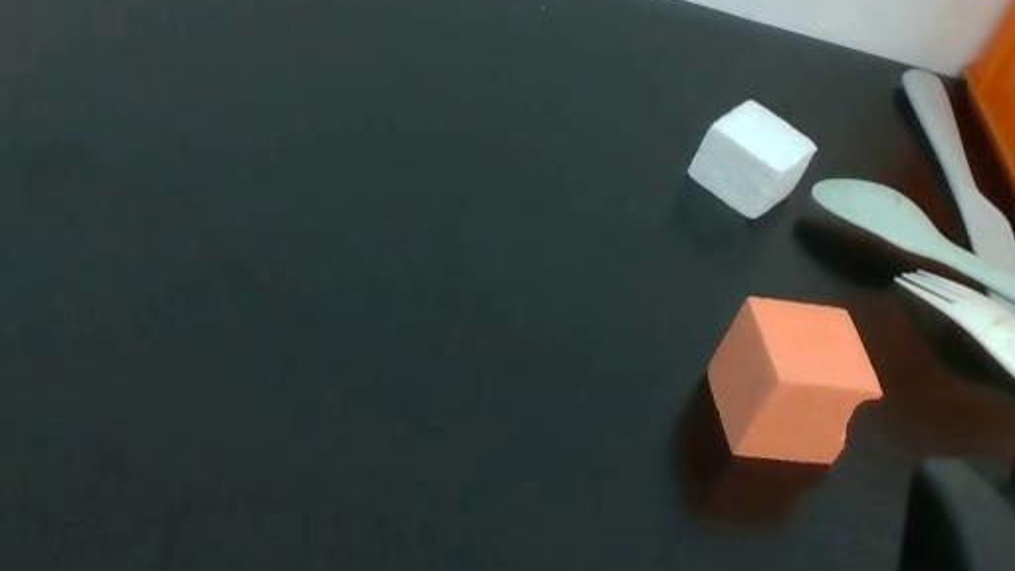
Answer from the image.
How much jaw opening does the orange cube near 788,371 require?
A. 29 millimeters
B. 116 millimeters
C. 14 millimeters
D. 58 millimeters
D
